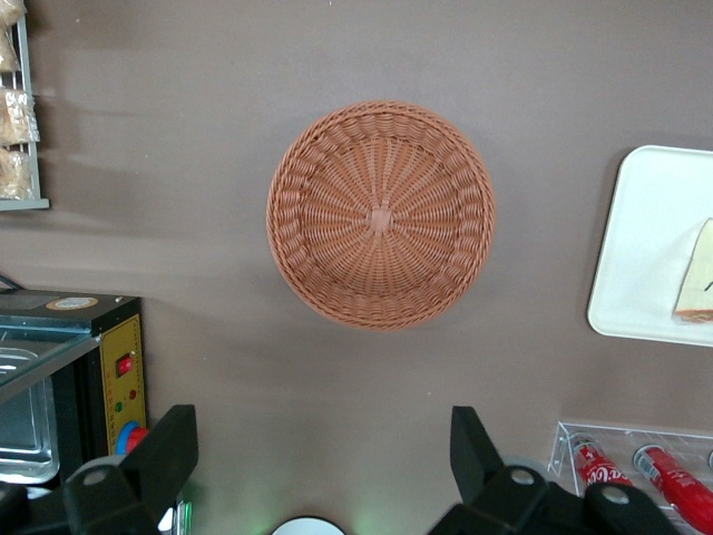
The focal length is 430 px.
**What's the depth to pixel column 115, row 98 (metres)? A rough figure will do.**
Maybe 0.59 m.

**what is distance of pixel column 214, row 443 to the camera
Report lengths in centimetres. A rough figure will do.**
70 cm or so.

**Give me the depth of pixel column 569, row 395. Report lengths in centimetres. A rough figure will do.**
Around 65 cm.

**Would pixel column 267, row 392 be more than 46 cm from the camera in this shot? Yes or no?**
yes

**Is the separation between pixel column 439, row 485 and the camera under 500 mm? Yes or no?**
no

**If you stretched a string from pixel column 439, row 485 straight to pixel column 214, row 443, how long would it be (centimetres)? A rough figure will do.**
It comes to 37 cm.

